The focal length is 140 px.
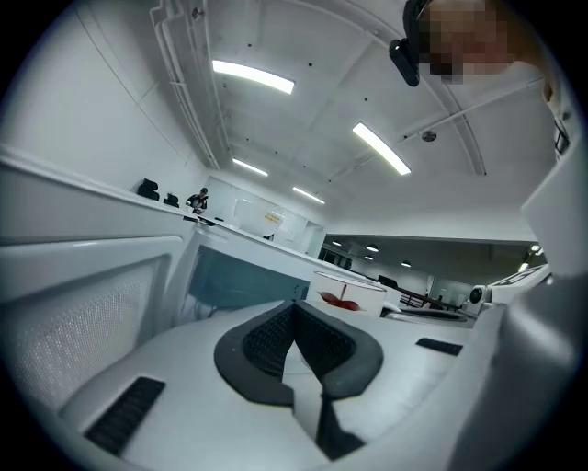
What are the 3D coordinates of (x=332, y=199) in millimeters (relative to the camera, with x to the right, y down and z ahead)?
(1760, -1544, 6036)

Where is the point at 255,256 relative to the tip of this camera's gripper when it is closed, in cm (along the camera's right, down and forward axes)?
(-6.0, -2.1, 7.9)

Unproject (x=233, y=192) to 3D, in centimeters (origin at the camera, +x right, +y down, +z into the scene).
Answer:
(-231.2, -158.9, 507.0)

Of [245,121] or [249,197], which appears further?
[249,197]

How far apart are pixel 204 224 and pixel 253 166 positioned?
4.702 meters

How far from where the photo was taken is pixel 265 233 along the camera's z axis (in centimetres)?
26.1

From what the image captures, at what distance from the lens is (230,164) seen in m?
5.034

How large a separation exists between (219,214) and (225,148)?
98.01 inches

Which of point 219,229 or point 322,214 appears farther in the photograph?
point 322,214

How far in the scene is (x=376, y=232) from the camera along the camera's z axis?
3.635m

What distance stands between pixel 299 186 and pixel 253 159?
216.1cm

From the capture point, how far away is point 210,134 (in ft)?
11.052

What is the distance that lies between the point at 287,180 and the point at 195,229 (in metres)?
5.959

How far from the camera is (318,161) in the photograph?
13.495 ft

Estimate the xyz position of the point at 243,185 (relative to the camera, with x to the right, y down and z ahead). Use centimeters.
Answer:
(-197.9, -190.0, 515.7)

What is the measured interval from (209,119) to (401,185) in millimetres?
5653

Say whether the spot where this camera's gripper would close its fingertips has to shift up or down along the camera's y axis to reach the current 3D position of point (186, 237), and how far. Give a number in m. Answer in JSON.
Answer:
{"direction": "up", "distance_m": 0.048}

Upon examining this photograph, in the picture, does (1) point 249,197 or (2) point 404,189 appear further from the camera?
(1) point 249,197

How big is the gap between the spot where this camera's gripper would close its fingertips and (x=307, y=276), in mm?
109

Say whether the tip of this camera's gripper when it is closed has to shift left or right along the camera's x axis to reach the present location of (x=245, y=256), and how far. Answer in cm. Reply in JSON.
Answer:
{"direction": "left", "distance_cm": 7.3}

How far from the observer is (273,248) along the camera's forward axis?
19.7 cm

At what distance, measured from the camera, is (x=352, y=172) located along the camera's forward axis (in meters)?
3.910

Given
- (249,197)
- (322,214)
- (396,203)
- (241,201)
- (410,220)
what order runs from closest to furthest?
1. (241,201)
2. (410,220)
3. (396,203)
4. (249,197)
5. (322,214)

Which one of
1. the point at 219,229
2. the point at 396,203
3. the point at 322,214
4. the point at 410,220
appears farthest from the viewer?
the point at 322,214

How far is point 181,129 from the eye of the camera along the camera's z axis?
2.411 meters

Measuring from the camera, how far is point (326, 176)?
15.510ft

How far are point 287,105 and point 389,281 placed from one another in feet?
12.843
